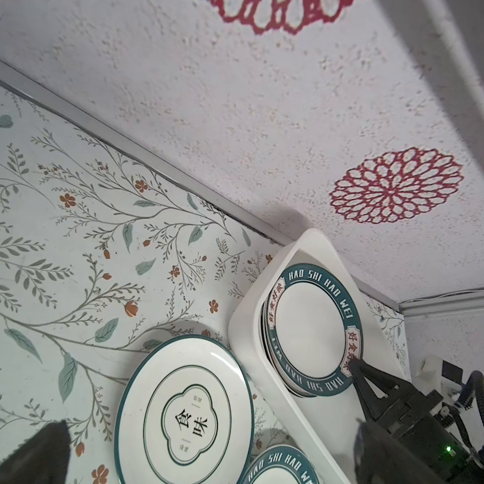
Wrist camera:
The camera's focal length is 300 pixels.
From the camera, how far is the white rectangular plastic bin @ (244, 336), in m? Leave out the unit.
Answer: 0.364
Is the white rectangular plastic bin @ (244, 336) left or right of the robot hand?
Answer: right
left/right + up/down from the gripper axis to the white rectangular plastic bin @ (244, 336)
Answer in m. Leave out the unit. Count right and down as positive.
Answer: (0.035, 0.146)
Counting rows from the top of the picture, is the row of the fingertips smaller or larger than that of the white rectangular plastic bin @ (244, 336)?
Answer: larger
